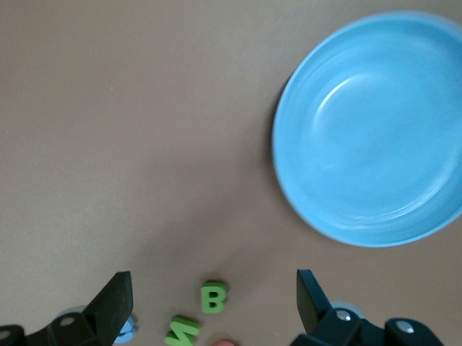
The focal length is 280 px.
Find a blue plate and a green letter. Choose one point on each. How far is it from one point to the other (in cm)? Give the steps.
Blue plate: at (368, 127), depth ≈ 25.6 cm
Green letter: at (214, 291), depth ≈ 28.6 cm
Difference across the image ≈ 21.8 cm
Depth difference = 28.6 − 25.6 = 3.0 cm
Total distance = √(difference across the image² + depth difference²) = √(21.8² + 3.0²) = 22.0 cm
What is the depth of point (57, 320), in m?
0.103
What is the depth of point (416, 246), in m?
0.283
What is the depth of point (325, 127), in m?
0.256
